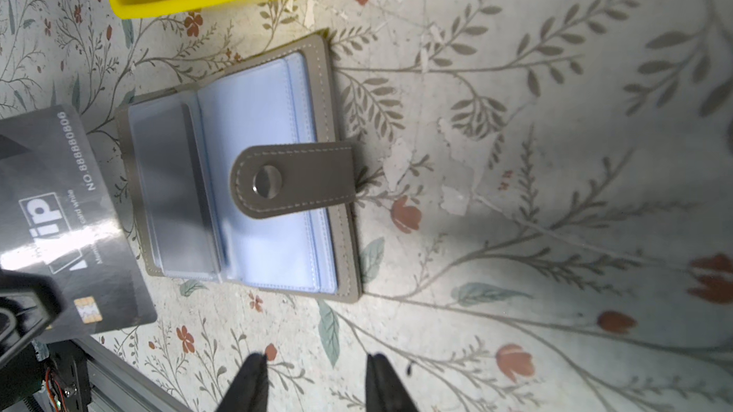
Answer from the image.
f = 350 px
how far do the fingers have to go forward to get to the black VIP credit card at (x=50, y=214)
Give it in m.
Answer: 0.049 m
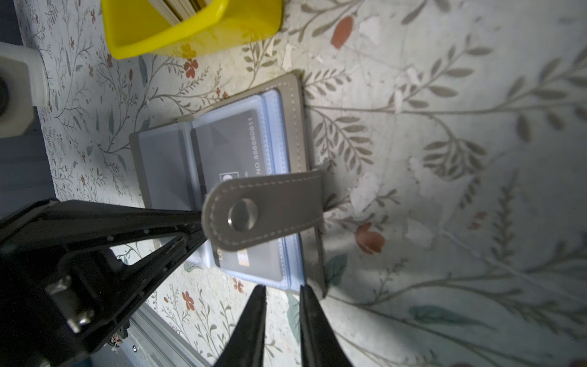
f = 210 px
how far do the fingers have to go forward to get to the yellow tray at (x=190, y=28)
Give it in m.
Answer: 0.025 m
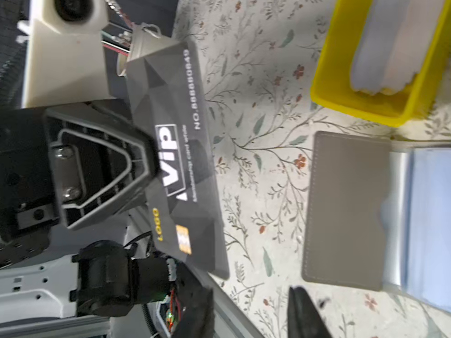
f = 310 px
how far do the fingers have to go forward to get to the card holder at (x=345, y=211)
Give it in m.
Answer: 0.115 m
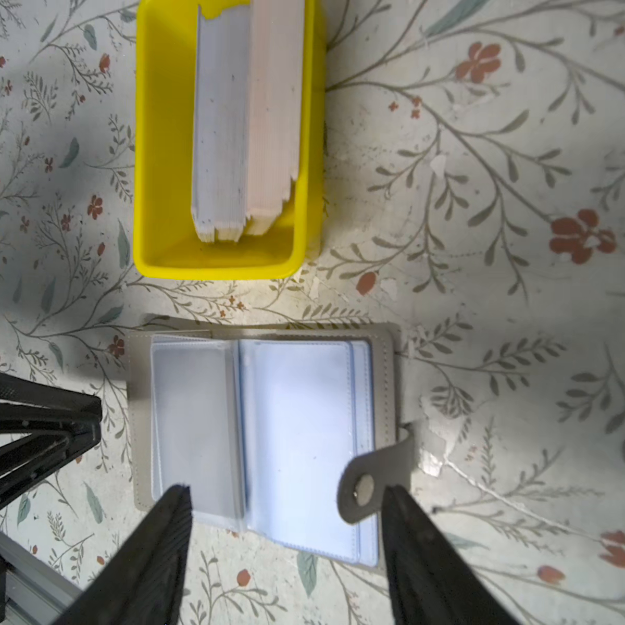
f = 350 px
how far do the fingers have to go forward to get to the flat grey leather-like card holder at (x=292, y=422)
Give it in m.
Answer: 0.069 m
